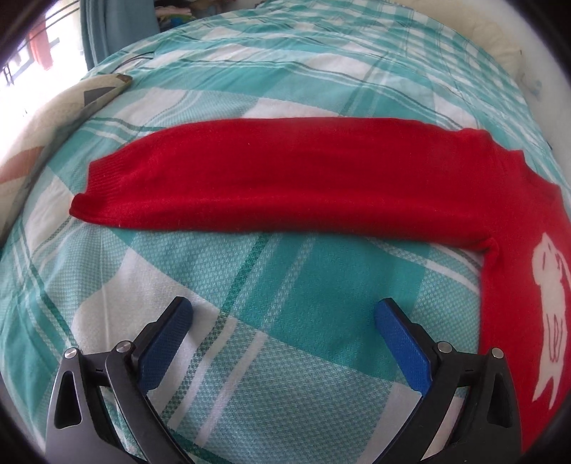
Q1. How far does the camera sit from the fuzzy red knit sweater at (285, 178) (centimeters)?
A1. 12.6 centimeters

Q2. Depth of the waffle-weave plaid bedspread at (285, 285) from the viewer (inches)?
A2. 4.0 inches

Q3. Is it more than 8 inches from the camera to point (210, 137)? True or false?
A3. false

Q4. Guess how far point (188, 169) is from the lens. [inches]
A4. 5.2 inches

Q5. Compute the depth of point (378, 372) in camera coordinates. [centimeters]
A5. 8.2 centimeters

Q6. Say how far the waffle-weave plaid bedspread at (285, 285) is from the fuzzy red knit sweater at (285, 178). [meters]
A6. 0.062 meters

